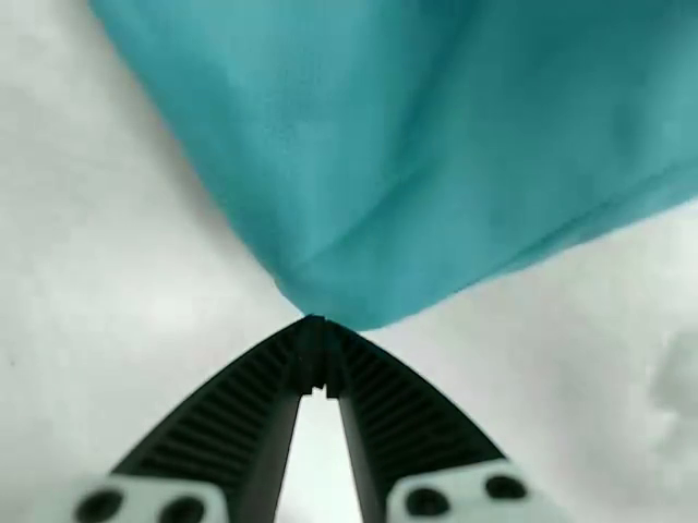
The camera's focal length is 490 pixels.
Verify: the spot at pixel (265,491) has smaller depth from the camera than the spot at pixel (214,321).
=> Yes
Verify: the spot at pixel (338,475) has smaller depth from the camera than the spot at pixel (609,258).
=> No
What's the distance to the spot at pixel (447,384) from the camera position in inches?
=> Approximately 7.3 inches
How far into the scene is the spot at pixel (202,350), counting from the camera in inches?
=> Approximately 7.1 inches
